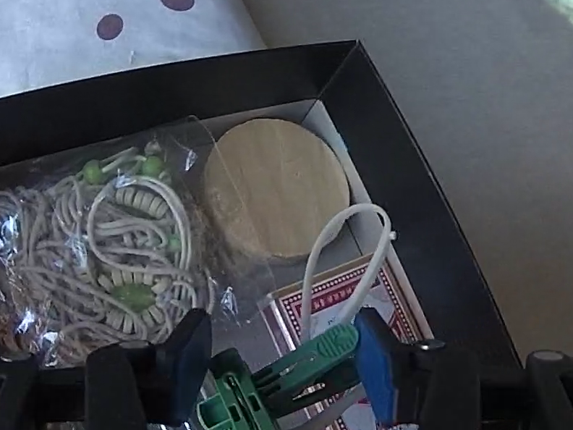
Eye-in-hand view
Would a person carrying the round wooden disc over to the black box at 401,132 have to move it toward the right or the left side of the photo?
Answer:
right
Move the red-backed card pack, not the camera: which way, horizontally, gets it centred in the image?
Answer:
left
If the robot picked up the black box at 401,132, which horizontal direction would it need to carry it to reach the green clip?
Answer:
left
